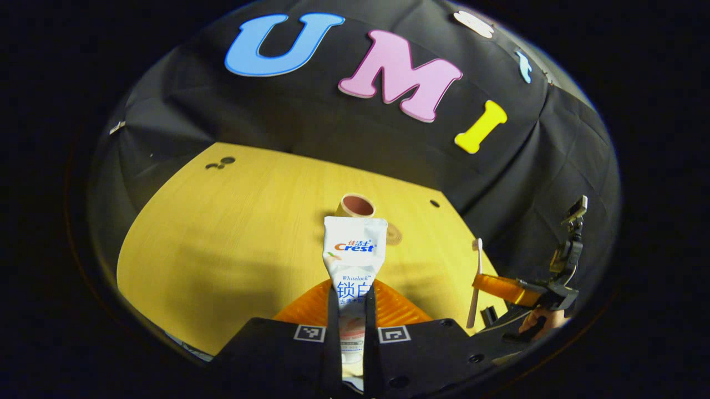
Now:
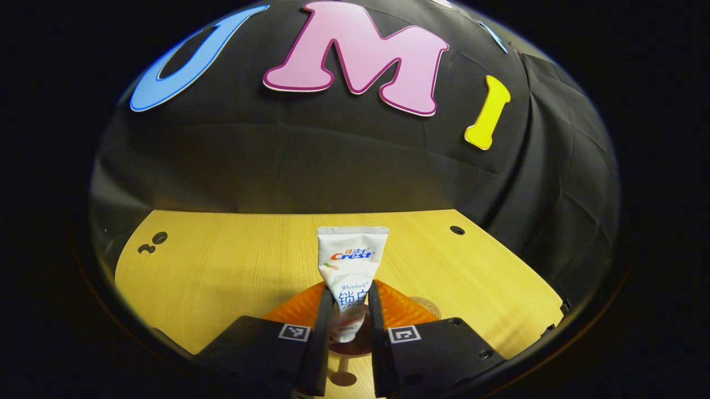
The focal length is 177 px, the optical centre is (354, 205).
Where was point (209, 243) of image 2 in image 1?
[274, 167]
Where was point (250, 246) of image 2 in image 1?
[301, 173]
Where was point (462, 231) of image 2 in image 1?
[437, 205]
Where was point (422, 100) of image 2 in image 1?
[426, 111]
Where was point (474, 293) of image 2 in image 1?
[426, 236]
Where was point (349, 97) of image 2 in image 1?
[382, 103]
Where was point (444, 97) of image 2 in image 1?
[444, 111]
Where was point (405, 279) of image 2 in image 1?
[385, 210]
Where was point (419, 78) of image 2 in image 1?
[428, 98]
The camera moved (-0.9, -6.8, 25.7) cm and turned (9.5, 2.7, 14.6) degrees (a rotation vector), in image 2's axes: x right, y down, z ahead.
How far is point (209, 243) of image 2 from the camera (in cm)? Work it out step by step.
In image 1: (274, 167)
Lens distortion: too large to triangulate
Estimated depth: about 25.6 cm
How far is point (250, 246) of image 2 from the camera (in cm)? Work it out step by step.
In image 1: (301, 173)
Lens distortion: too large to triangulate
Estimated depth: about 29.0 cm
